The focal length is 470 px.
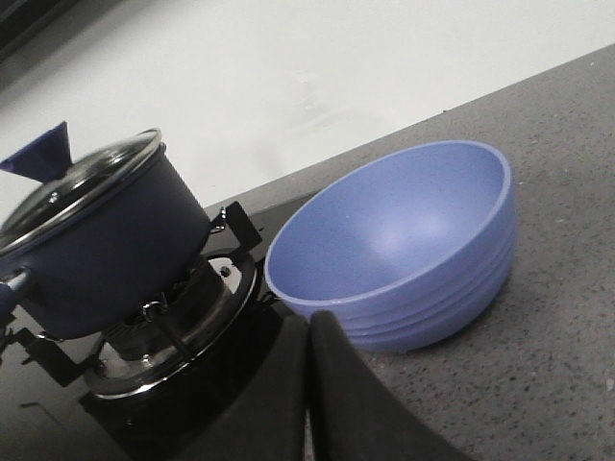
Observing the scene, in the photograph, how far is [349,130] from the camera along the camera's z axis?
23.25 inches

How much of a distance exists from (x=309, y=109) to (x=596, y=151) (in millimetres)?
332

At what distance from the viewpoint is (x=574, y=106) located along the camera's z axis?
41.2 centimetres

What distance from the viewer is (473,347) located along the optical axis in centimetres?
25.1

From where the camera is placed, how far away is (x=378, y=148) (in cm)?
55.9

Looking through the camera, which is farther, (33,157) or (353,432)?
(33,157)

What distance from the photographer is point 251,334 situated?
364 mm

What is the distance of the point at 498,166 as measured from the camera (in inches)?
9.91

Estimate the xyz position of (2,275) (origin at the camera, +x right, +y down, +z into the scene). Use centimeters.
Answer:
(-21.0, 3.7, 32.3)

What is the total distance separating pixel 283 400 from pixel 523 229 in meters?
0.276

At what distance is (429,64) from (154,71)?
337mm

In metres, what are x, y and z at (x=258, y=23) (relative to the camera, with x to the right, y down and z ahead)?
(-0.060, -0.226, 0.542)

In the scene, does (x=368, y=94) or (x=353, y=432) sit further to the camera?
(x=368, y=94)

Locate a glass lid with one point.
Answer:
[81,182]

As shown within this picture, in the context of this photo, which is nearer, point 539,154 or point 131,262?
point 131,262

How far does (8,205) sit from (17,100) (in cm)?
19.5

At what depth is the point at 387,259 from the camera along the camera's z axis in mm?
334

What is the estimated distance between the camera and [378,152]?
55.0cm
